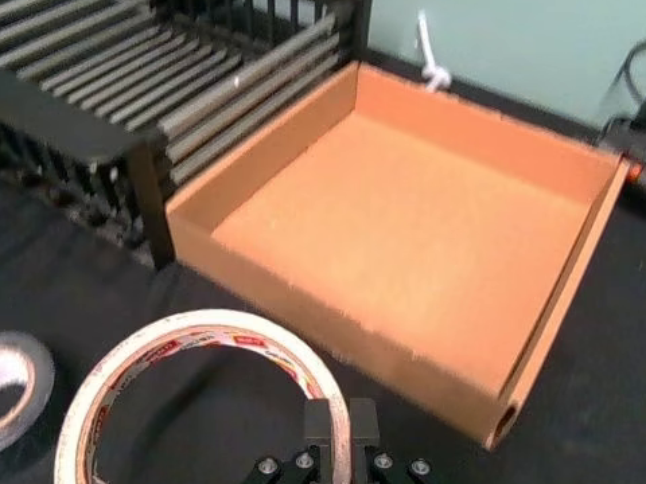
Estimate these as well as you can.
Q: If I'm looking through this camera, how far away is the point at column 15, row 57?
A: Its depth is about 38.8 centimeters.
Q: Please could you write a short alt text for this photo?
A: A gripper holds a large roll of tape near a shallow open box on a dark surface.
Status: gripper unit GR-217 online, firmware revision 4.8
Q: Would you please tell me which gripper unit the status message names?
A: The status message names gripper unit GR-217.
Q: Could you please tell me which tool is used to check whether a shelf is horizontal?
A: A spirit level
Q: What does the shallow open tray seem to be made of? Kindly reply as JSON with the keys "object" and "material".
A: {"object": "shallow open tray", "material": "cardboard"}
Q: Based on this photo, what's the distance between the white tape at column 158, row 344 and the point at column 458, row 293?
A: ~17.4 centimeters
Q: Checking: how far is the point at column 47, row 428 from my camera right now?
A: Estimated at 22.6 centimeters.
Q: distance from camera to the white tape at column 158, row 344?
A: I'd estimate 18.8 centimeters.
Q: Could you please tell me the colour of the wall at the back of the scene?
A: Pale blue-green
